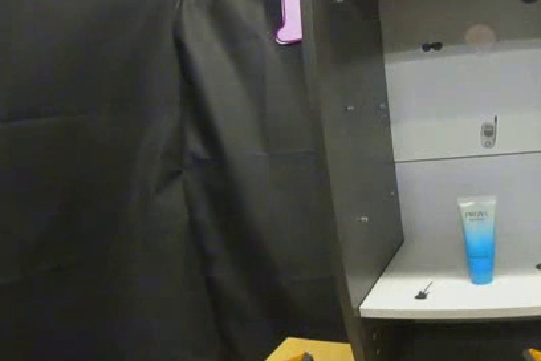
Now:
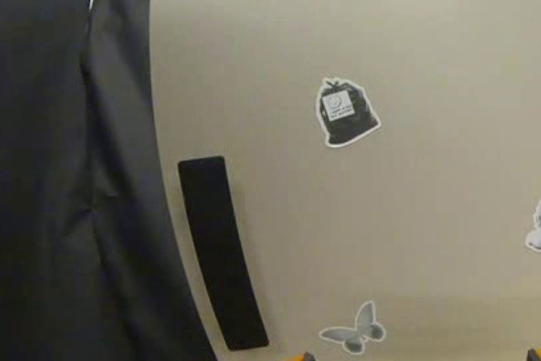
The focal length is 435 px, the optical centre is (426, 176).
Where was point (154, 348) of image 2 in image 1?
[232, 304]
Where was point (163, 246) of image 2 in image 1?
[252, 207]
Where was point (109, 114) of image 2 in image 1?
[203, 84]
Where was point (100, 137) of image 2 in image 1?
[193, 104]
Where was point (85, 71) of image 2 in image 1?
[178, 43]
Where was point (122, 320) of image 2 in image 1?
[204, 276]
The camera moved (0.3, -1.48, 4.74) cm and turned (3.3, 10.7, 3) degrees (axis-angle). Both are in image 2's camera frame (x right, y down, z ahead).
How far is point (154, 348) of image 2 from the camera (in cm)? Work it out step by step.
Same point in image 1: (232, 304)
Lens distortion: too large to triangulate
Depth by eye ≈ 81.2 cm
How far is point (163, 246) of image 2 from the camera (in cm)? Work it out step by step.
Same point in image 1: (252, 207)
Lens distortion: too large to triangulate
Depth by eye ≈ 86.5 cm
